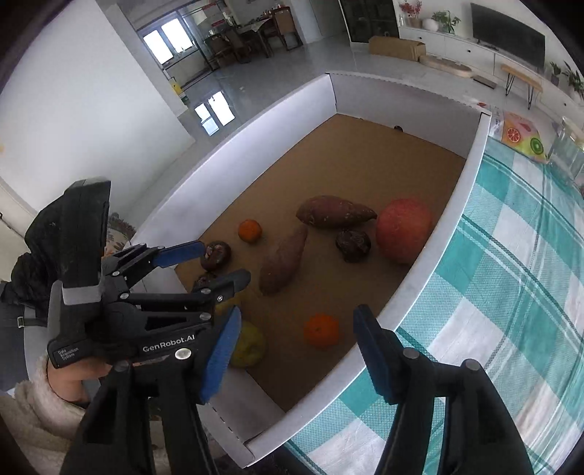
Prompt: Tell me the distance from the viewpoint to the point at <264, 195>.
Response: 34.3 cm

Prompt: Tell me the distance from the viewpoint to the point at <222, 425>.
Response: 12.5 cm

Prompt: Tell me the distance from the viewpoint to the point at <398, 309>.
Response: 13.1 cm

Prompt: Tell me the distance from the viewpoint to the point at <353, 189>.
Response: 30.0 cm

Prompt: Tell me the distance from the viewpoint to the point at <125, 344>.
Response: 8.7 cm

